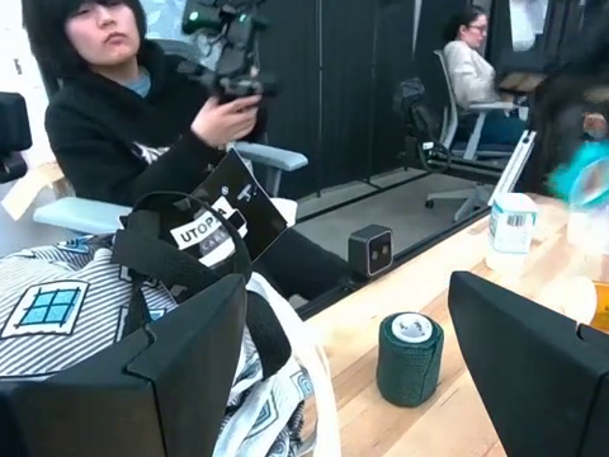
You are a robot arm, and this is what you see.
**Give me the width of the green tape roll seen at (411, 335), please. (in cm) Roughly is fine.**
4

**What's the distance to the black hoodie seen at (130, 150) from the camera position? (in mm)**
701

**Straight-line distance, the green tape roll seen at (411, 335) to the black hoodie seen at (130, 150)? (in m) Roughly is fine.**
0.60

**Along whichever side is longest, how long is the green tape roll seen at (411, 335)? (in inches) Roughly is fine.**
3

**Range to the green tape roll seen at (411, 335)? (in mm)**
287

